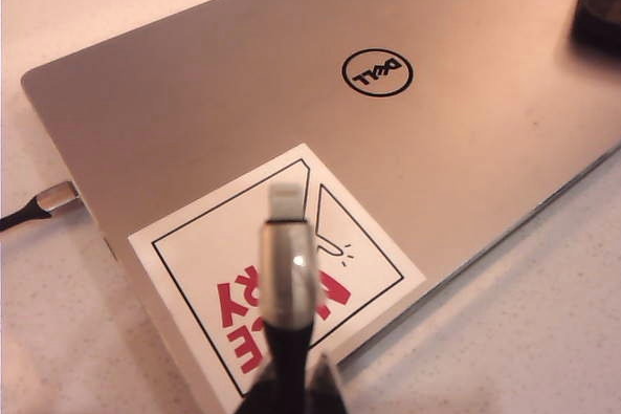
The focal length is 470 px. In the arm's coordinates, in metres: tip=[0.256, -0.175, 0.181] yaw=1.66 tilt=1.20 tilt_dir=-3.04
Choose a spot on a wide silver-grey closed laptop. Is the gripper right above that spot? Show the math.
Wide silver-grey closed laptop: pixel (461, 150)
Spot straight below the gripper: below the picture
Error right in the picture ≈ 0.065 m
Error up in the picture ≈ 0.133 m
Picture right, in the arm's axes = (cos(yaw), sin(yaw)) = (cos(1.66), sin(1.66)) = (-0.089, 0.996)
Picture up, in the arm's axes = (-sin(yaw), cos(yaw)) = (-0.996, -0.089)
Move = error right × picture right + error up × picture up = 0.065 × (-0.089, 0.996) + 0.133 × (-0.996, -0.089) = (-0.138, 0.053) m
Goal = tip + move = (0.256, -0.175) + (-0.138, 0.053) = (0.118, -0.122) m
Distance to move = √((-0.138)² + 0.053²) = 0.148 m
Lined up (within 0.02 m)? 0.148 ≥ 0.02, so no
